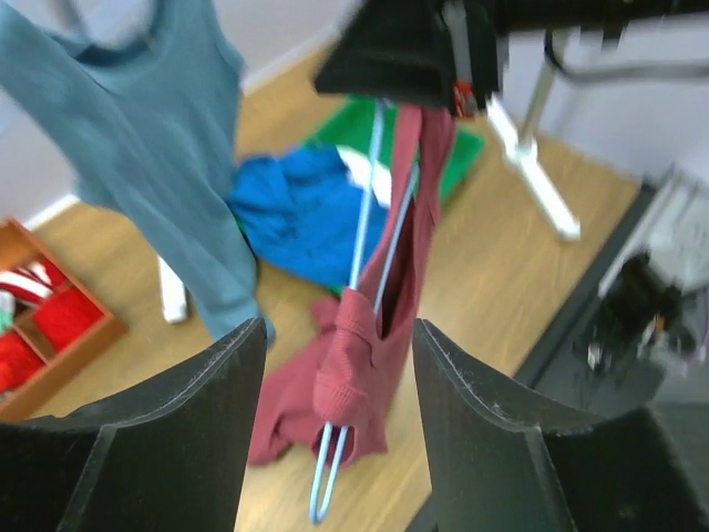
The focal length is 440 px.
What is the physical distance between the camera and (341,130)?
0.773 metres

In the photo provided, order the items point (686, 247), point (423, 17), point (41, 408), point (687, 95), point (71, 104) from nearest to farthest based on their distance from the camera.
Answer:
point (423, 17), point (71, 104), point (686, 247), point (41, 408), point (687, 95)

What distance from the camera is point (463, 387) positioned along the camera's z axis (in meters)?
0.084

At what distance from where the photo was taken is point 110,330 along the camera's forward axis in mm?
573

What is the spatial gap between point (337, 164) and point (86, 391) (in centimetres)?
48.8

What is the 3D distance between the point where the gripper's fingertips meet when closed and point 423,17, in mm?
138

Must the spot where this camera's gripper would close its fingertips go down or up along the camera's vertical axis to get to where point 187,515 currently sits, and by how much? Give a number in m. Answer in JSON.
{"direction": "down", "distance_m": 0.027}

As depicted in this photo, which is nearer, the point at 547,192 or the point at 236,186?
the point at 236,186

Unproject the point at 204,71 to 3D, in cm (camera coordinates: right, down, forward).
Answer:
(-18.5, -24.2, 52.0)

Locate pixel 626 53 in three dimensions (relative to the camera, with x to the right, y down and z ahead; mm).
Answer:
(427, -345, 680)

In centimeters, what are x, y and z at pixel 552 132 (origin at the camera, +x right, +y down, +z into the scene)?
(38.5, -27.5, 85.2)

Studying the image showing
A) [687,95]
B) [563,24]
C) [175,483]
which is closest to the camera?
[175,483]

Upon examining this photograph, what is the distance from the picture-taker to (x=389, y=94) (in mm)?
221

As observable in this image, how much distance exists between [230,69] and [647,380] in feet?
2.264

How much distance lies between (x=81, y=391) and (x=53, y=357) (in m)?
0.056

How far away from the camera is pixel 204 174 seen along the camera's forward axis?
0.556 meters

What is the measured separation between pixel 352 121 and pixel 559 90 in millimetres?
384

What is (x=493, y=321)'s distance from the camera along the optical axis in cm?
61.8

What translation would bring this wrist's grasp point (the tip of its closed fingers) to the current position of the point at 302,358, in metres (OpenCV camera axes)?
(-0.064, 0.094, 0.413)

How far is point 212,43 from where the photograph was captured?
0.521 m

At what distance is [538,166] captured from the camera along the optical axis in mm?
740

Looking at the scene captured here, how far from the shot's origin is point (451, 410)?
0.087 meters

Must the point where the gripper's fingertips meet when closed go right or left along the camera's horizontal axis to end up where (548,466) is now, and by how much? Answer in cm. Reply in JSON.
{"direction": "right", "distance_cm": 2.8}

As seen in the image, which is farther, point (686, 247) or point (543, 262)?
point (543, 262)

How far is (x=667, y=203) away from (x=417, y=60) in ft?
2.402

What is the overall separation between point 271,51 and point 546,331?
74.0 cm
